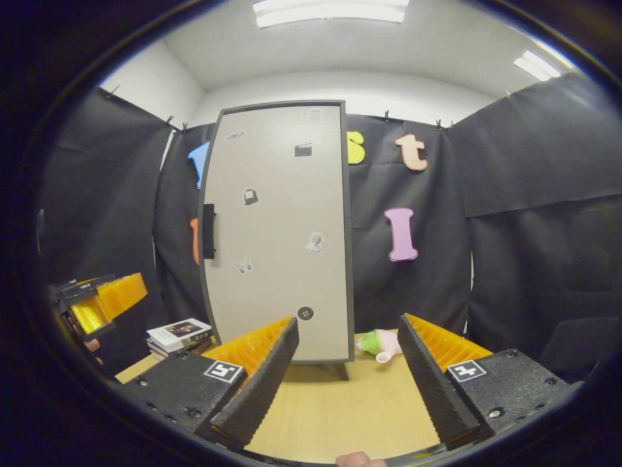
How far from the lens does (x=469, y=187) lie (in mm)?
899

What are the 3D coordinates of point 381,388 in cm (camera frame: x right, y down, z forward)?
(19.0, 54.9, 45.0)

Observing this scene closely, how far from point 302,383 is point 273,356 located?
1.968 feet

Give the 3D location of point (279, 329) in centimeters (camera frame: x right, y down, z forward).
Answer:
(-2.5, 7.7, 13.5)

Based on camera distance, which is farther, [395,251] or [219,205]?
[395,251]

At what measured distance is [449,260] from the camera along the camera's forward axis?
0.97 metres

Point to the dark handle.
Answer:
(208, 230)

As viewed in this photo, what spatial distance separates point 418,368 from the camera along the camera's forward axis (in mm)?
86

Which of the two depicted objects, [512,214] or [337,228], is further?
[512,214]

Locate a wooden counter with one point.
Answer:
(343, 408)

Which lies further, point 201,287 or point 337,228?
point 201,287

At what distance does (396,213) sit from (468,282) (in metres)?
0.65

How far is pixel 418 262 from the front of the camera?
39.58 inches

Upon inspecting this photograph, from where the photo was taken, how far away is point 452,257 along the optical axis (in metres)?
0.96

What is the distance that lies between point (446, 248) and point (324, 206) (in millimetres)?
874

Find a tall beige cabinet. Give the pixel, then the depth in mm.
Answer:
(278, 233), 497 mm

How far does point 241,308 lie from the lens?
0.50 metres

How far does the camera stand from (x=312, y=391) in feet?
1.48

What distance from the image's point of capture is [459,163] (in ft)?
3.13

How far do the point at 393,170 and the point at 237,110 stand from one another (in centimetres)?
87.5
